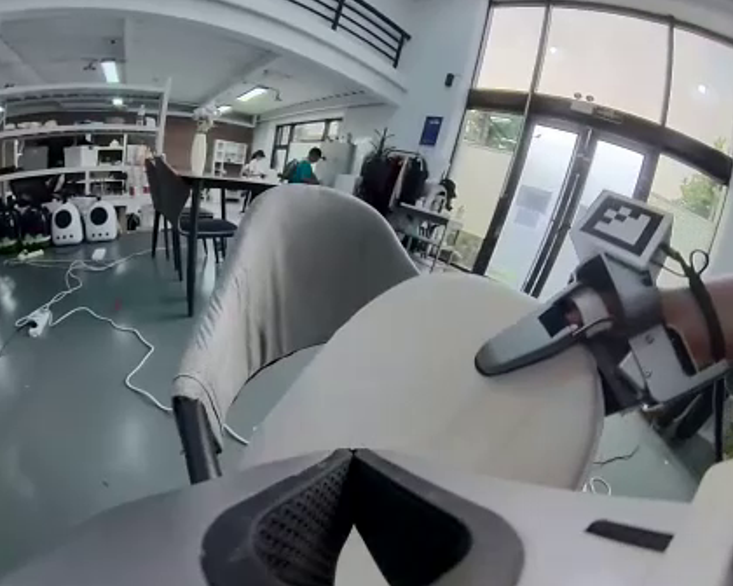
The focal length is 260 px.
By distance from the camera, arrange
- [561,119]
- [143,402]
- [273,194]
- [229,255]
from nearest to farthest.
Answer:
[229,255]
[273,194]
[143,402]
[561,119]

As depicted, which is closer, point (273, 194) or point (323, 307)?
point (273, 194)

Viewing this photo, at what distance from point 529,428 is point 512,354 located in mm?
53

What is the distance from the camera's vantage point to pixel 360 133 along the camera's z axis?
4.511 meters

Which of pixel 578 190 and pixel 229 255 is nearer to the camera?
pixel 229 255

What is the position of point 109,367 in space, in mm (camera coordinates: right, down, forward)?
(-1045, 274, 767)

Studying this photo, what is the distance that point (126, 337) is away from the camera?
37.30 inches

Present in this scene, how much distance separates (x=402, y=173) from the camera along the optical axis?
3595 mm

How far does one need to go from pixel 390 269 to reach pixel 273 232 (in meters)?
0.217

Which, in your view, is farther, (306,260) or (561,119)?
(561,119)

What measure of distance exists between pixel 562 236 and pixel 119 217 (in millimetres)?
5212

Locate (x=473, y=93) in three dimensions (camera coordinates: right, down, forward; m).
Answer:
(1.579, -2.948, 3.321)

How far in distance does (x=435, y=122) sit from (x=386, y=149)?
826 mm

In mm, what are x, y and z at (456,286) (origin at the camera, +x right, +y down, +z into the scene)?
(92, -7, 265)

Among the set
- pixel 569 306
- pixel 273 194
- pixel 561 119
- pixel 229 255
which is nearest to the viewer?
pixel 569 306

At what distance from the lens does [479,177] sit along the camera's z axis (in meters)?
3.531

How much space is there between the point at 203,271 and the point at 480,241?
3.426 meters

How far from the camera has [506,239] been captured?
3396 millimetres

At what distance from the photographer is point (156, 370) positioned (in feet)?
2.760

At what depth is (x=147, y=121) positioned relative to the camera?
203.4 centimetres

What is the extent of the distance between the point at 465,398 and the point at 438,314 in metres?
0.085

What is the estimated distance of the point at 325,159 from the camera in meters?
4.523

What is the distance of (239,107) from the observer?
15.852 ft
